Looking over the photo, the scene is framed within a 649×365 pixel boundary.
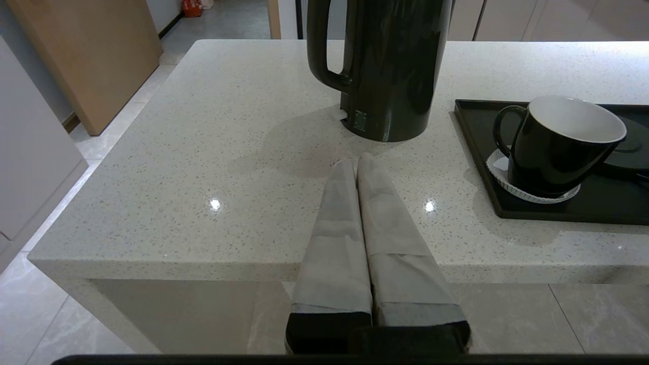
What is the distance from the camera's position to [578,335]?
1094mm

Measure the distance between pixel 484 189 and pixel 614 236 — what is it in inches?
5.52

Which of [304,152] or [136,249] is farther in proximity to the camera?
[304,152]

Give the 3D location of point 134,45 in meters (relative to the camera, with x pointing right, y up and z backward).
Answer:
(-1.441, 1.070, -2.439)

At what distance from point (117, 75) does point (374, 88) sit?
2.426 m

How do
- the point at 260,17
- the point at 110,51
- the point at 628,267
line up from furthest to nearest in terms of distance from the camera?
the point at 260,17 > the point at 110,51 > the point at 628,267

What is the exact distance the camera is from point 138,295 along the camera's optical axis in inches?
15.91

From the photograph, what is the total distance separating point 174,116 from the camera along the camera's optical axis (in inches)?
20.88

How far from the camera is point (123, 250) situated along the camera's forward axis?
0.346m

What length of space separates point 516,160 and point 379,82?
0.190 metres

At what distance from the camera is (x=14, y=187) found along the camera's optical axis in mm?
1414

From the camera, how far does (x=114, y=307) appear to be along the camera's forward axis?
1.356 feet

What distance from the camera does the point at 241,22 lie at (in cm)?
356.1

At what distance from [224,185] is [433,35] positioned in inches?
12.38

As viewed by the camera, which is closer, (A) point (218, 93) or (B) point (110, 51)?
(A) point (218, 93)

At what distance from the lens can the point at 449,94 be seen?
0.594 meters

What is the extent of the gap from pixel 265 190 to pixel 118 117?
2309 mm

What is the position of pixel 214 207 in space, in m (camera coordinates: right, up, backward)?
(-0.133, -0.023, -0.388)

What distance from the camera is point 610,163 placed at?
0.424 m

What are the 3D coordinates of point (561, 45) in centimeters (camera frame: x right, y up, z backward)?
(54.6, 33.4, -76.2)

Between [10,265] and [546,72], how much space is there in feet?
6.347

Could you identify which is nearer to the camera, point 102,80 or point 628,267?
point 628,267

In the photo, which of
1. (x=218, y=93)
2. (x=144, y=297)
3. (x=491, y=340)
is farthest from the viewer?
(x=491, y=340)
